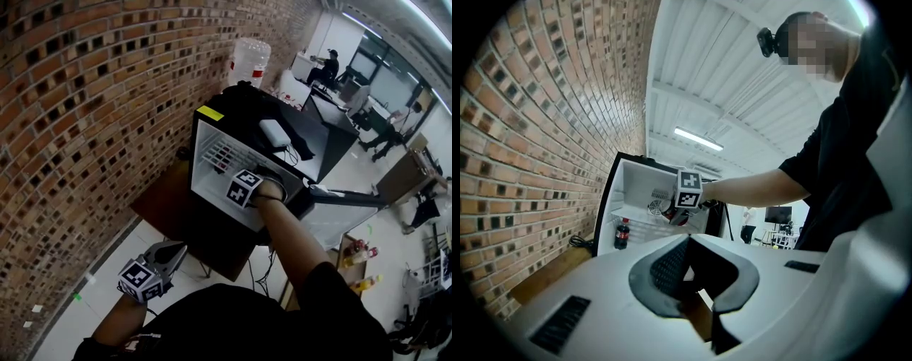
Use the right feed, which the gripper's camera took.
Input: How far apart, point to point, are pixel [675, 141] and the cola bottle located at [621, 233]?
Output: 11.1 ft
Input: What's the depth to the cola bottle located at [621, 233]?
Output: 1.5 ft
Input: At what distance from the camera does pixel [728, 141] appear?
Output: 9.5 ft
Input: which is deeper pixel [675, 141] or pixel [703, 206]
Output: Pixel [675, 141]
Input: between pixel [587, 205] and pixel [724, 142] which is further from camera
Output: Pixel [724, 142]
Input: Straight-line distance, pixel [703, 206] to pixel [678, 108]?
Output: 8.1 ft
